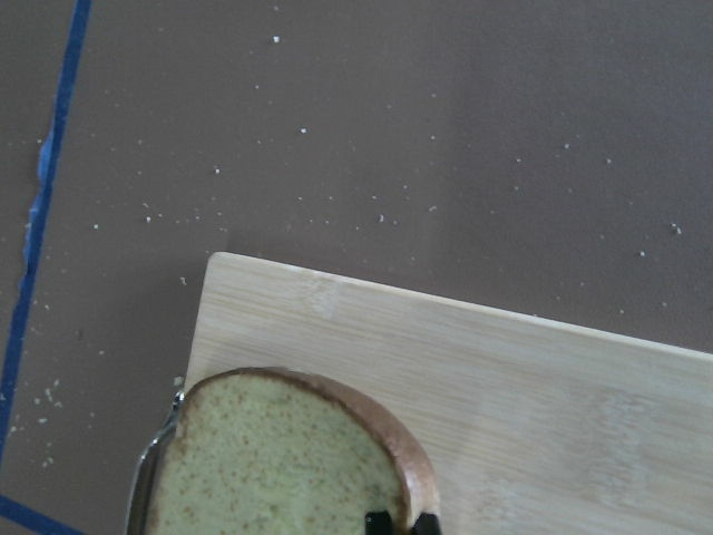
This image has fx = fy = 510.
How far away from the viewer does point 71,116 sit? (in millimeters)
Somewhere near 258 millimeters.
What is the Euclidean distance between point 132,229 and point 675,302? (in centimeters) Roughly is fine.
Estimated: 23 centimeters.
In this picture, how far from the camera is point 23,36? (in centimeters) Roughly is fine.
I'd estimate 27 centimeters.
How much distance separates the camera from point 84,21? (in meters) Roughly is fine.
It's roughly 0.26 meters from the lens.
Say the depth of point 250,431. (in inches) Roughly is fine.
I'd say 7 inches.
